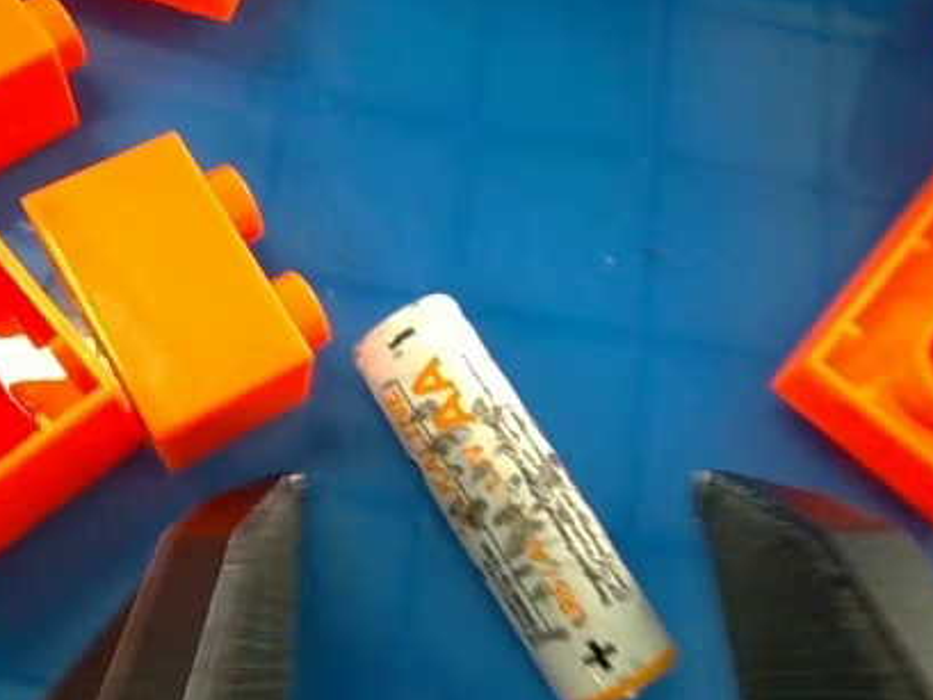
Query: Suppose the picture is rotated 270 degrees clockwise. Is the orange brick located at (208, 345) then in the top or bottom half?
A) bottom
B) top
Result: A
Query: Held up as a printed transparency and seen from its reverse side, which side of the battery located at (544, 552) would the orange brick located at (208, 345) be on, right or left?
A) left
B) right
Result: B
